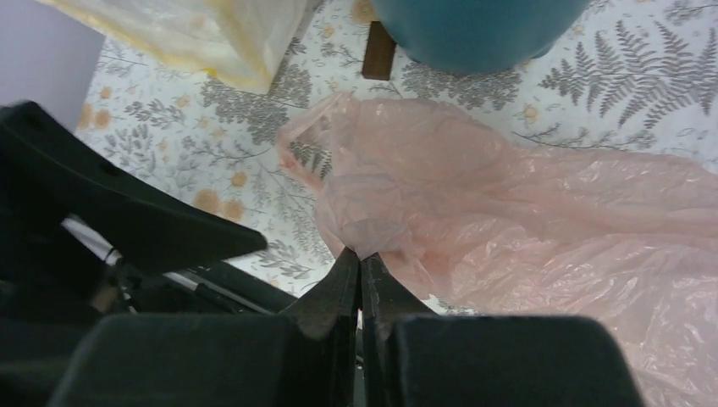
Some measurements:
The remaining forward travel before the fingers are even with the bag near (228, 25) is 24.2 cm.
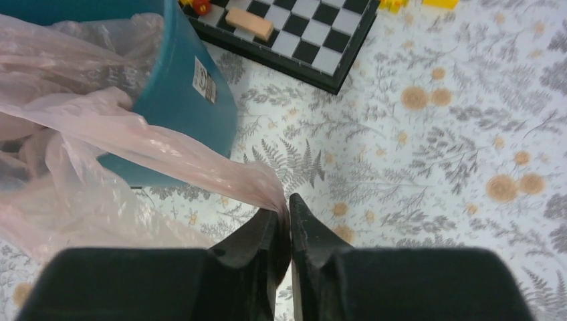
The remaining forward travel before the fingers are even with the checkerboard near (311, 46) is 34.7 cm.
